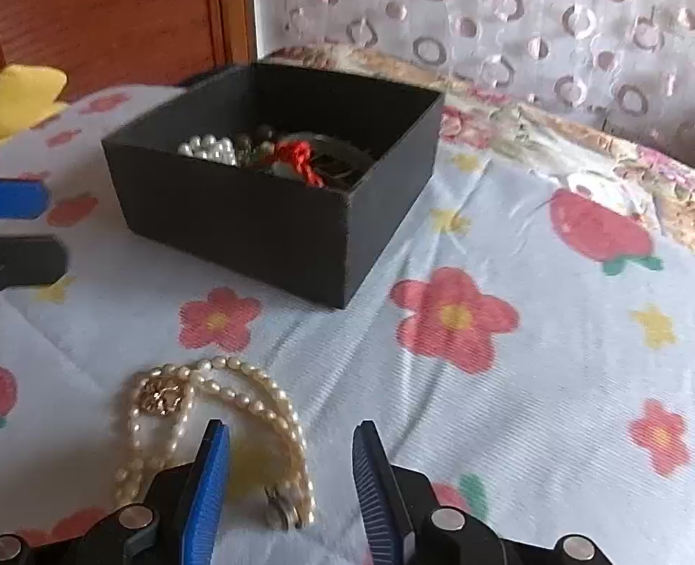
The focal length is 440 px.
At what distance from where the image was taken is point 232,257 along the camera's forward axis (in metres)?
0.19

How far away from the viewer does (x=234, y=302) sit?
7.13 inches

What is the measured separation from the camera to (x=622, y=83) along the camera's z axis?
1.47 metres

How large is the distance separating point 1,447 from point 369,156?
228 mm

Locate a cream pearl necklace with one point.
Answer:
(230, 396)

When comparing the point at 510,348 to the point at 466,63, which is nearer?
the point at 510,348

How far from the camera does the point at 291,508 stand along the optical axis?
0.384 ft

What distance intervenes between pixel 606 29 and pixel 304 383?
1.97 meters

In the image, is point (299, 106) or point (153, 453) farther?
point (299, 106)

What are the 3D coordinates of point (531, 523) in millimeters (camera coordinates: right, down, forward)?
(62, 75, 119)

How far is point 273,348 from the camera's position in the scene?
0.17 m

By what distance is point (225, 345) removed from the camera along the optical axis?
0.16m

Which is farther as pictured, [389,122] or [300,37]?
[300,37]

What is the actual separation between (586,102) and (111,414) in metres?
2.05

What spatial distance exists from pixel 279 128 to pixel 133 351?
174 millimetres

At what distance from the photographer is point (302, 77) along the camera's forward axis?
0.812 ft

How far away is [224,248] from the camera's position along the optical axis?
7.33 inches

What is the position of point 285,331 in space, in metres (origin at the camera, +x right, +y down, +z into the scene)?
(-0.024, 0.019, 0.171)
